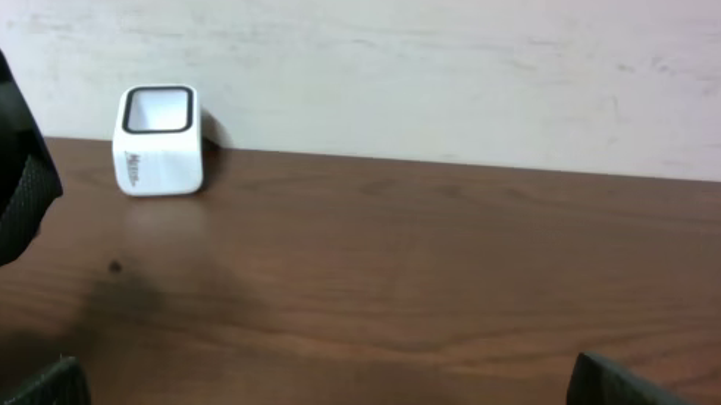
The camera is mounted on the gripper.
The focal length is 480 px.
So how far away from us is the point at (592, 135) in this picture (mm)? Digits only.
Answer:
580
The point at (31, 231) or the point at (593, 219): which one is farther away from the camera?
Answer:
point at (593, 219)
Range to the point at (398, 22) (mm)? Digits only.
Answer:
531
How far is the point at (458, 292) from me, looking through this camera (mm)? Digits only.
Answer:
389
From this vantage point, how far off is the point at (649, 74) (mm)? Digits only.
Answer:
544
Tell me if the point at (403, 212) is nearer to the camera than 230mm. Write 1 for yes and 0 for no.
Answer:
0
